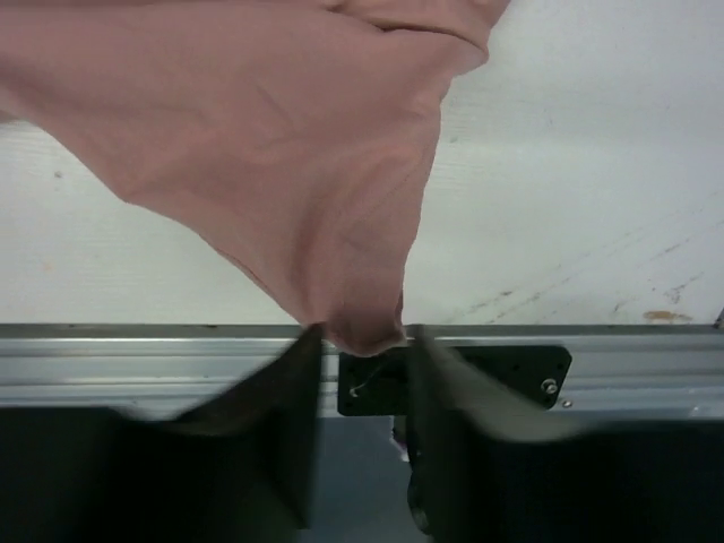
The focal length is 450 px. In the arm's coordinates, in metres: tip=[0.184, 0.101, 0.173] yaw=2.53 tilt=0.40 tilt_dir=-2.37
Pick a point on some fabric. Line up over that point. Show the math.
Fabric: pixel (273, 125)
Where the gripper would land: (352, 211)
Offset right in the picture ~ -0.044 m
Offset up in the picture ~ 0.045 m
Picture right, in the arm's axes = (cos(yaw), sin(yaw)) = (cos(2.53), sin(2.53)) = (-0.819, 0.574)
Picture up, in the arm's axes = (-sin(yaw), cos(yaw)) = (-0.574, -0.819)
Move = offset right * picture right + offset up * picture up = -0.044 * (-0.819, 0.574) + 0.045 * (-0.574, -0.819) = (0.010, -0.062) m
Target = tip + move = (0.184, 0.101) + (0.010, -0.062) = (0.194, 0.039) m
Distance to move = sqrt(0.010**2 + (-0.062)**2) = 0.063 m
Lined up before moving (within 0.02 m)? 0.063 >= 0.02, so no
